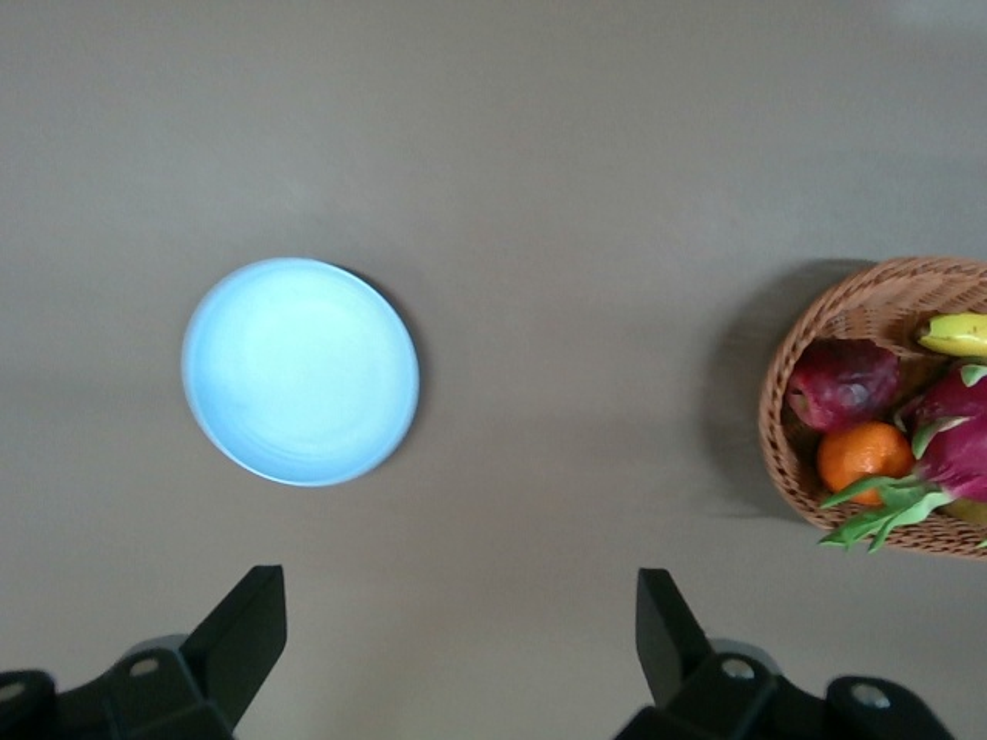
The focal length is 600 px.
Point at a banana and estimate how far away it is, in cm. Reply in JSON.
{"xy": [958, 335], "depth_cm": 49.1}
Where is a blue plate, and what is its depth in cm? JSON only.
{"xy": [299, 363], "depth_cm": 53.1}
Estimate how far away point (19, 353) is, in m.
0.533
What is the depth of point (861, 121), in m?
0.504
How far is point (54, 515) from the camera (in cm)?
56.3
